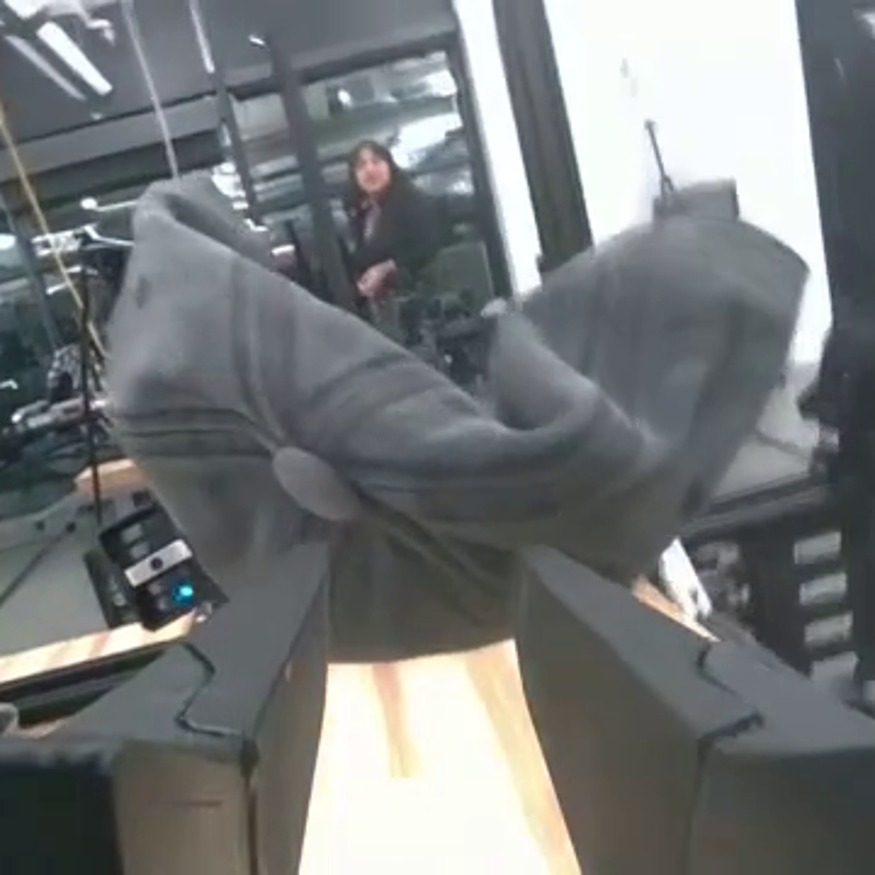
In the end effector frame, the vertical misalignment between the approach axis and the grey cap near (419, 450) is 0.4cm up.
